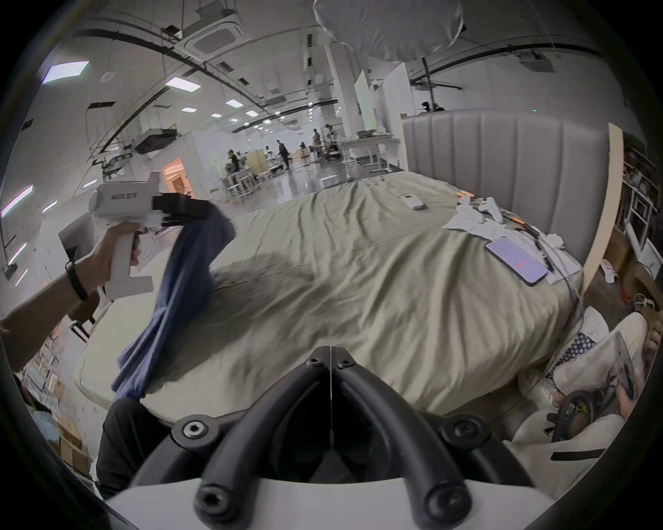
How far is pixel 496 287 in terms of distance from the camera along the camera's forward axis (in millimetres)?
288

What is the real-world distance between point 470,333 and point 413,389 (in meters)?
0.127

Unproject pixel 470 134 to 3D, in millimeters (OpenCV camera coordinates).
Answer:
(522, -491, 501)

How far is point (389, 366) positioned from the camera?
243 millimetres

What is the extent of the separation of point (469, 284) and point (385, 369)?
0.231m

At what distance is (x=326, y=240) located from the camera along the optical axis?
0.579m

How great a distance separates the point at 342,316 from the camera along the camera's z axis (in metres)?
0.338

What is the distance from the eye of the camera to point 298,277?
46.3 cm

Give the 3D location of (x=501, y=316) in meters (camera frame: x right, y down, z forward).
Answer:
(0.285, 0.086, 0.241)

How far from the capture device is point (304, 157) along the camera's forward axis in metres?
6.590

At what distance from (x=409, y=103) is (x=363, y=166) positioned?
8.165ft

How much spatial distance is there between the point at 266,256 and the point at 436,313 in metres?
0.497

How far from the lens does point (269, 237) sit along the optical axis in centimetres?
70.8

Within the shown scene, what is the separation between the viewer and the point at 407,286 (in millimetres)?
358

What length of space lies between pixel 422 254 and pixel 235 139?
329.67 inches

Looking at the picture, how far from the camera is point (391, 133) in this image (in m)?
3.006

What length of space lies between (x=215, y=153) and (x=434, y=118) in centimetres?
808.4

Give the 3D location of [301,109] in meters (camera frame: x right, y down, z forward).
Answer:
(-1.123, -5.903, 5.848)

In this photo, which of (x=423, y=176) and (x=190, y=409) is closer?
(x=190, y=409)

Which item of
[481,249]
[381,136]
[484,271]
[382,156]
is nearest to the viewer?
[484,271]

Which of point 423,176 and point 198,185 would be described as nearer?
point 423,176

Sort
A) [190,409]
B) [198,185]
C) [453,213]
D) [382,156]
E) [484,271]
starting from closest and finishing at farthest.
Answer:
1. [190,409]
2. [484,271]
3. [453,213]
4. [382,156]
5. [198,185]

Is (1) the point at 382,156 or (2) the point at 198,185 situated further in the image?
(2) the point at 198,185
